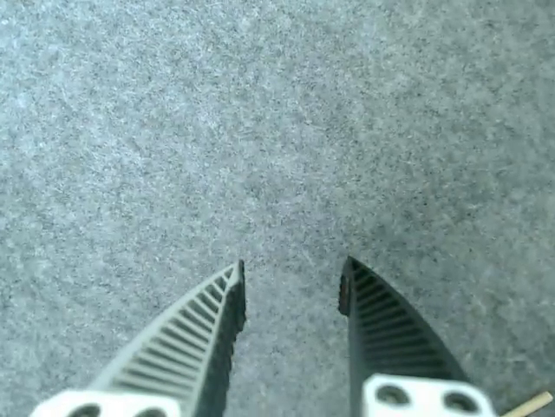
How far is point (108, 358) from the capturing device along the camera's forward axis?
213 mm

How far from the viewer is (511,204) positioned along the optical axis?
23.0 cm

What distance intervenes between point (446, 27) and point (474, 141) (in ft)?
0.217

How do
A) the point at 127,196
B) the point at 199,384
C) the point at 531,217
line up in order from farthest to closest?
the point at 531,217
the point at 127,196
the point at 199,384

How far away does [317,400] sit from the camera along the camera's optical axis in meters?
0.224

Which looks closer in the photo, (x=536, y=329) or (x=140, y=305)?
(x=140, y=305)

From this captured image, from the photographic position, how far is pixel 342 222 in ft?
0.726

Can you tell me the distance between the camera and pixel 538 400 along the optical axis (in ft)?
0.771

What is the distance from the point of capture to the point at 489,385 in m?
0.234

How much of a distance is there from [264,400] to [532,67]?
0.245m

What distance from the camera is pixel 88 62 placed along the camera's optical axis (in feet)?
0.673

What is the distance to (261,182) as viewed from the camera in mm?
217

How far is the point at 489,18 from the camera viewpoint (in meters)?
0.225

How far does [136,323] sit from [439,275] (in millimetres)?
173

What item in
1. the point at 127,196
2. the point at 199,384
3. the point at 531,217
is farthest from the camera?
the point at 531,217

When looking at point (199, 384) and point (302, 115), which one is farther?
point (302, 115)

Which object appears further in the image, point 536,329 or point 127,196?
point 536,329

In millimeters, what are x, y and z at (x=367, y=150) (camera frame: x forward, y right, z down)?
(221, 52, -33)

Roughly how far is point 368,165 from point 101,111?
0.147 m

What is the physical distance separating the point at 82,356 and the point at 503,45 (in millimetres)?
292

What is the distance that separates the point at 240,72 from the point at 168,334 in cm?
15.9

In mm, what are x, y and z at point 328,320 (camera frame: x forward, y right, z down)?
(223, 30, 63)

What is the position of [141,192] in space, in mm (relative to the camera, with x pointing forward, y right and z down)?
(211, -72, -9)
